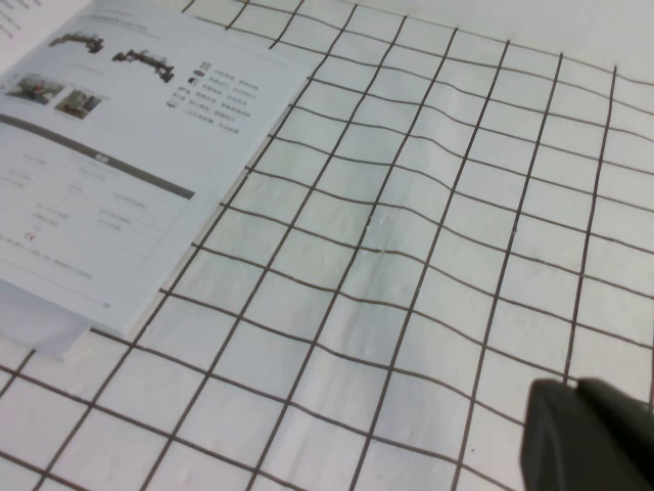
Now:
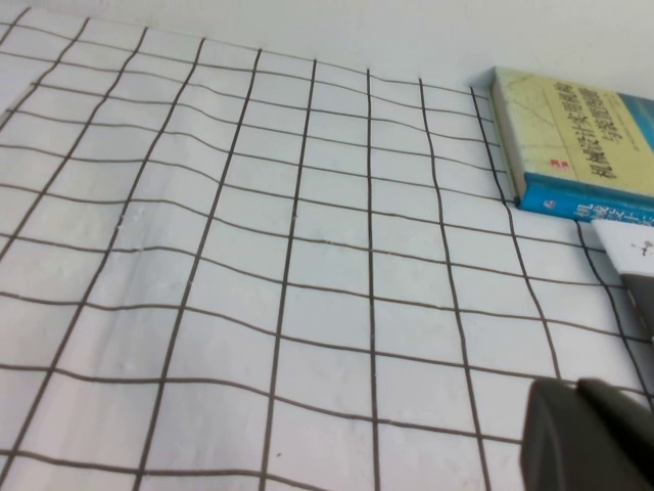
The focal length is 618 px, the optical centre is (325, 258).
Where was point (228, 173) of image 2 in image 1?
[460, 180]
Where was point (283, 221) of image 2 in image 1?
[503, 235]
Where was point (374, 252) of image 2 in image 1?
[585, 277]
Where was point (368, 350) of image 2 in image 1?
[562, 373]
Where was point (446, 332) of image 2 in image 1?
[639, 370]
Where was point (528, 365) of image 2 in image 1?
out of view
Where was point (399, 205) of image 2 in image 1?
[619, 229]
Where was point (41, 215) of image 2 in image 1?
[310, 208]
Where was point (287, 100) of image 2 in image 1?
[526, 102]
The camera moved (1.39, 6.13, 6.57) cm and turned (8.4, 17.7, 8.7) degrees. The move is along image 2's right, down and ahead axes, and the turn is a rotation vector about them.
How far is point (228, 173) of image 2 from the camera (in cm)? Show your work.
Same point in image 1: (460, 180)
Lens distortion: small
Corrected for the turn = (460, 180) rotated by (-8.4, -17.7, -8.7) degrees = (261, 267)
Shift in y = 267 − 173 = 94 px
Pixels from centre = 267 − 258 = 9 px
Depth = (focal length × move down − pixels from centre × move ahead) / shift = (618 × 6.13 − 9 × 6.57) / 94 = (3788.34 − 59.13) / 94 = 3729.21 / 94 = 39.7 cm
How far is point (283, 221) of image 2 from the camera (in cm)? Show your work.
Same point in image 1: (503, 235)
Lens distortion: small
Corrected for the turn = (503, 235) rotated by (-8.4, -17.7, -8.7) degrees = (310, 314)
Shift in y = 314 − 221 = 93 px
Pixels from centre = 314 − 258 = 56 px
Depth = (focal length × move down − pixels from centre × move ahead) / shift = (618 × 6.13 − 56 × 6.57) / 93 = (3788.34 − 367.92) / 93 = 3420.42 / 93 = 36.8 cm
